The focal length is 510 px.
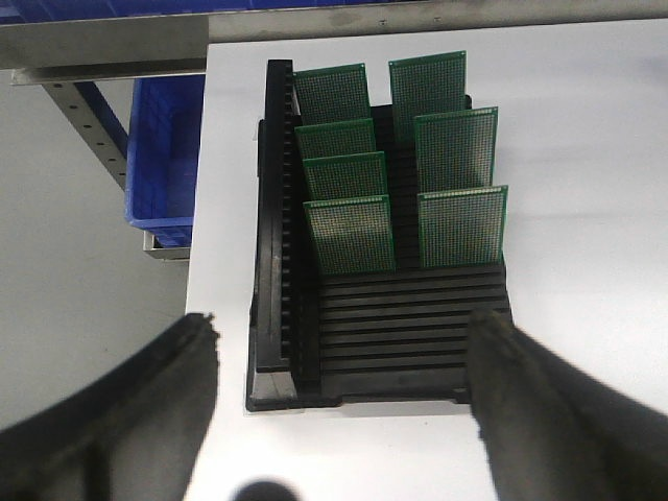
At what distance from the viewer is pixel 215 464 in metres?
0.368

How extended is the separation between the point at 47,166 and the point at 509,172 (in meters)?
1.334

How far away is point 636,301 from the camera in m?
0.406

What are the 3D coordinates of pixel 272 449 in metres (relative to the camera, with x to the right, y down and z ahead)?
(-0.045, 0.160, 0.371)

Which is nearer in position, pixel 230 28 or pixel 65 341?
pixel 230 28

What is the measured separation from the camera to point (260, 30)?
0.537 metres

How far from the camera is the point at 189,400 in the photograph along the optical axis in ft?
0.315

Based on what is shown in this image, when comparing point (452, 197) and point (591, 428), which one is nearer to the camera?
point (591, 428)

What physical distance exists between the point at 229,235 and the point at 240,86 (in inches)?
6.56

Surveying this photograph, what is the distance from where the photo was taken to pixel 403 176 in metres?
0.432

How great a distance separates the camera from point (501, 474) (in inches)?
3.67

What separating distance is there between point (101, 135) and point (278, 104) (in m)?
0.613

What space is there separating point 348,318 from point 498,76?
29.5 centimetres

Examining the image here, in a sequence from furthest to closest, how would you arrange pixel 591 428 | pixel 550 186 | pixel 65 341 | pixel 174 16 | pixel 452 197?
pixel 65 341, pixel 174 16, pixel 550 186, pixel 452 197, pixel 591 428

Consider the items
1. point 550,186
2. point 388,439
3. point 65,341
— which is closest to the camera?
point 388,439

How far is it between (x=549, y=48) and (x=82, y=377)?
3.647 ft

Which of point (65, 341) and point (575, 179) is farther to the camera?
point (65, 341)

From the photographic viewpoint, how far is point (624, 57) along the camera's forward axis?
51.4 centimetres

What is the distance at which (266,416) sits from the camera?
1.246 ft

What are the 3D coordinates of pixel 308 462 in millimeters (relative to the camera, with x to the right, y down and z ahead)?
(-19, 167, 366)

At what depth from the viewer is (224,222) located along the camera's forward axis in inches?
17.76

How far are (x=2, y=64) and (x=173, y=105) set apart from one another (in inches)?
20.14

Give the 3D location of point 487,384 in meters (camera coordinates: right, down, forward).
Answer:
(0.030, 0.030, 0.099)
